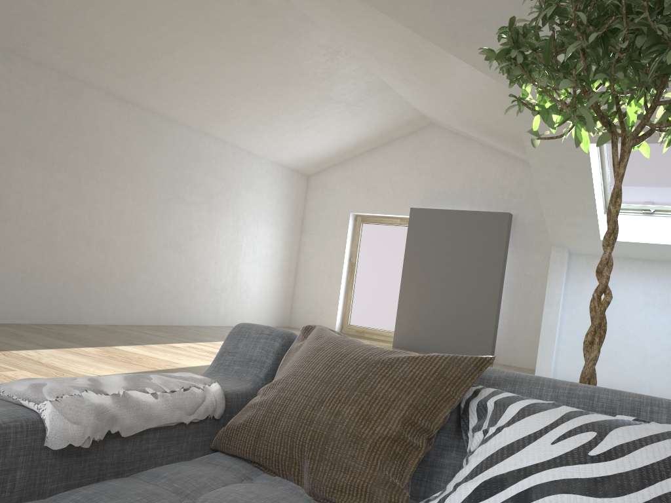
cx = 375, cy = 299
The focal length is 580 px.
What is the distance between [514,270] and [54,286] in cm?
613

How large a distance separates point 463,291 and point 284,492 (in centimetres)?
780

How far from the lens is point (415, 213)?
363 inches

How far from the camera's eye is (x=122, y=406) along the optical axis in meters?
1.12

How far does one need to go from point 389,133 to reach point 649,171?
448 cm

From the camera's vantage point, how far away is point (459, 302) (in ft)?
28.9

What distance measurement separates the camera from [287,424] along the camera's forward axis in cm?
122

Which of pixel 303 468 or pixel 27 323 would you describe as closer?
pixel 303 468

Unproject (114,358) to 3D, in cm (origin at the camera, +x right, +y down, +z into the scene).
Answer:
(-218, 49, 485)

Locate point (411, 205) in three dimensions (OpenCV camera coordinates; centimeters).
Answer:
(60, -156, 961)

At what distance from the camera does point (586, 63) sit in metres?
1.57

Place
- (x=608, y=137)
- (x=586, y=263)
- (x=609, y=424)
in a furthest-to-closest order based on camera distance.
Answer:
(x=586, y=263) → (x=608, y=137) → (x=609, y=424)

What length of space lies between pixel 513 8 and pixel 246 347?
387 cm

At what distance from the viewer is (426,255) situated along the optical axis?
358 inches

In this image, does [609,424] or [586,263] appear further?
[586,263]

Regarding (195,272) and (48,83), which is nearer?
(48,83)

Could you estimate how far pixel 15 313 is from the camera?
20.4 ft

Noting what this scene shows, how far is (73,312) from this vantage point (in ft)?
22.4

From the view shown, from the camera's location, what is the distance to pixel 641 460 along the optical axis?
947 millimetres

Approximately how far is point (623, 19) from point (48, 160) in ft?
21.4

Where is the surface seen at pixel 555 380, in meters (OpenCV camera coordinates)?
(0.40, 0.18, 1.29)

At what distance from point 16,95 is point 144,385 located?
20.2ft

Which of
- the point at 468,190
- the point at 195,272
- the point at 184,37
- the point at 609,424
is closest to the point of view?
the point at 609,424
